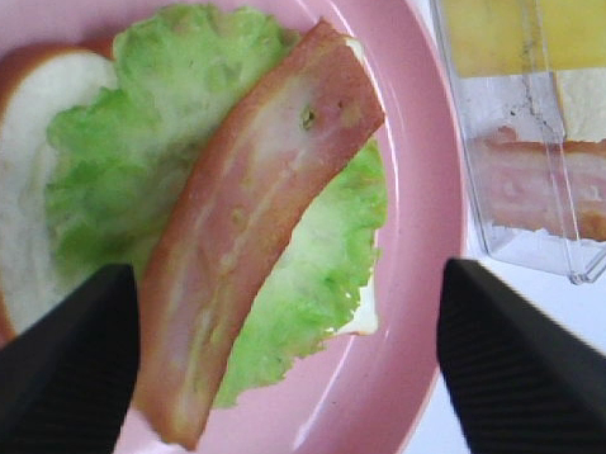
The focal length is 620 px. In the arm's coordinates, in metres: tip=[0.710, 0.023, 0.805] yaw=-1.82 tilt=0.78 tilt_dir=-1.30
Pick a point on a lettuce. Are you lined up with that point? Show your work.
Lettuce: at (127, 149)
Spot straight below the gripper: (155, 264)
Offset right in the picture ≈ -0.005 m
Offset up in the picture ≈ 0.029 m
Picture right, in the arm's axes = (cos(yaw), sin(yaw)) = (cos(-1.82), sin(-1.82)) = (-0.247, -0.969)
Picture up, in the arm's axes = (-sin(yaw), cos(yaw)) = (0.969, -0.247)
Move = offset right × picture right + offset up × picture up = -0.005 × (-0.247, -0.969) + 0.029 × (0.969, -0.247) = (0.029, -0.002) m
Target = tip + move = (0.710, 0.023) + (0.029, -0.002) = (0.739, 0.021) m
Distance to move = √(0.029² + (-0.002)²) = 0.029 m
Lined up (within 0.02 m)? 0.029 ≥ 0.02, so no
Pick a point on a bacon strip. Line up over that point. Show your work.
Bacon strip: at (290, 136)
Spot straight below the gripper: (155, 264)
Offset right in the picture ≈ 0.044 m
Offset up in the picture ≈ 0.033 m
Picture right, in the arm's axes = (cos(yaw), sin(yaw)) = (cos(-1.82), sin(-1.82)) = (-0.247, -0.969)
Picture up, in the arm's axes = (-sin(yaw), cos(yaw)) = (0.969, -0.247)
Move = offset right × picture right + offset up × picture up = 0.044 × (-0.247, -0.969) + 0.033 × (0.969, -0.247) = (0.021, -0.051) m
Target = tip + move = (0.710, 0.023) + (0.021, -0.051) = (0.731, -0.028) m
Distance to move = √(0.021² + (-0.051)²) = 0.055 m
Lined up already (within 0.02 m)? 0.055 ≥ 0.02, so no
